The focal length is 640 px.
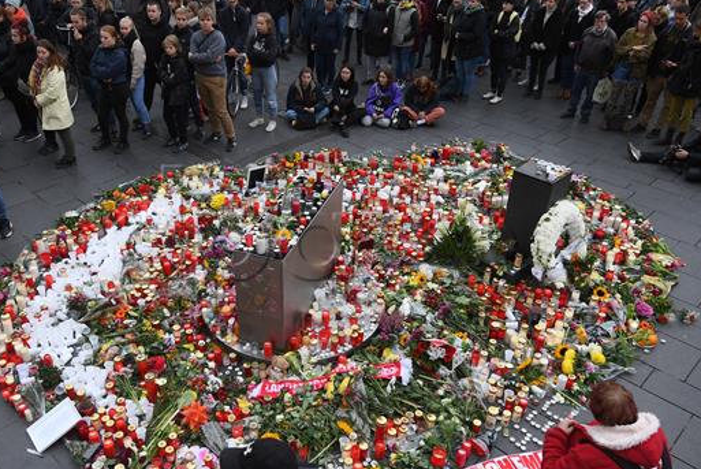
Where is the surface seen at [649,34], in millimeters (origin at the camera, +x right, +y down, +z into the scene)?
(4491, -2989, 9573)

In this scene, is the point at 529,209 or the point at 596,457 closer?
the point at 596,457

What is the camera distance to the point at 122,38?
8.75 m

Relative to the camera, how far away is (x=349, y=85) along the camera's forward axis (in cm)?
1001

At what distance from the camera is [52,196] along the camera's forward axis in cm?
797

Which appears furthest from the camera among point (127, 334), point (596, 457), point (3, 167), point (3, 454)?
point (3, 167)

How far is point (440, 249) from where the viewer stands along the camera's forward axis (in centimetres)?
668

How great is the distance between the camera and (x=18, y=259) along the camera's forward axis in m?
6.68

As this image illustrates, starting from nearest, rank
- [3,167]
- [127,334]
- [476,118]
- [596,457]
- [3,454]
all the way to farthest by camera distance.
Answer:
1. [596,457]
2. [3,454]
3. [127,334]
4. [3,167]
5. [476,118]

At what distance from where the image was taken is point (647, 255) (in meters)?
7.11

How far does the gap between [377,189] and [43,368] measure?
4363 mm

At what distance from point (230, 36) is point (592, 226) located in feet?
21.8

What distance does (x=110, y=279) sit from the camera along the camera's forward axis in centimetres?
624

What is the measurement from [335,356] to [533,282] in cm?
236

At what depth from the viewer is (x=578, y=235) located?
6391mm

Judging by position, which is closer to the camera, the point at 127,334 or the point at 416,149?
the point at 127,334

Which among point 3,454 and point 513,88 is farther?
point 513,88

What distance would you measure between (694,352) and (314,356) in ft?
11.4

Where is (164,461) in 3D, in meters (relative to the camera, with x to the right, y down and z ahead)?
(-1.33, 1.62, 4.51)

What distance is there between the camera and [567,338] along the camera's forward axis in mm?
5828

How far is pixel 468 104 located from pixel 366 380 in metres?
7.27

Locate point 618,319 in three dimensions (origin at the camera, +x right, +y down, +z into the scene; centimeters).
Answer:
(255, 81, 602)

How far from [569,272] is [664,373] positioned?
4.77 ft
